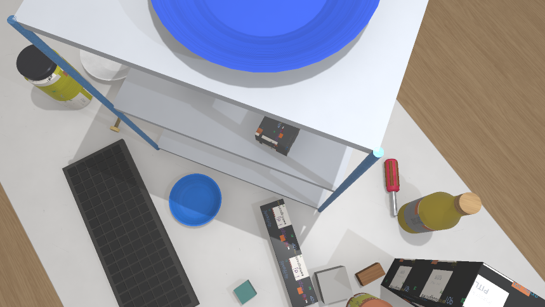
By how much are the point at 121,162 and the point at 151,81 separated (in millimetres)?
261

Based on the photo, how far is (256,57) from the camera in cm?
32.7

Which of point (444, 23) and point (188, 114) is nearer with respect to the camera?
point (188, 114)

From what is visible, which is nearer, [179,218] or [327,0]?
[327,0]

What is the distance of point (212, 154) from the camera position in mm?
777

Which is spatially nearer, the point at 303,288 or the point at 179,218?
the point at 303,288

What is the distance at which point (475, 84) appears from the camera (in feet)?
4.944

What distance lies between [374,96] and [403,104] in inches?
48.62

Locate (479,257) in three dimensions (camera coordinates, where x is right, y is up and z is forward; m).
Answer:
(0.392, -0.197, 0.735)

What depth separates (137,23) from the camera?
0.355 m

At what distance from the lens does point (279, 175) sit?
0.765 m

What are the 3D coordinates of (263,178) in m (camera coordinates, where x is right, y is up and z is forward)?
(-0.017, -0.050, 0.764)

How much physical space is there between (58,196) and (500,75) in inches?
61.23

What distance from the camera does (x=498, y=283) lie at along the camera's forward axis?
1.362 feet

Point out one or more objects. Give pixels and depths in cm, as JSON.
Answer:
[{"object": "box", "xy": [288, 254], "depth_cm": 70.5}, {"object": "cube", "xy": [334, 284], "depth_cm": 67.7}, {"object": "jar", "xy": [52, 78], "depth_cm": 69.1}, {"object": "block", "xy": [370, 274], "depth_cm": 70.3}]

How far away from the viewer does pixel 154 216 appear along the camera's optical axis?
2.450 ft

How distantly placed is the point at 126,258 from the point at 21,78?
0.457m

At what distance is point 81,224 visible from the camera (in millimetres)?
758
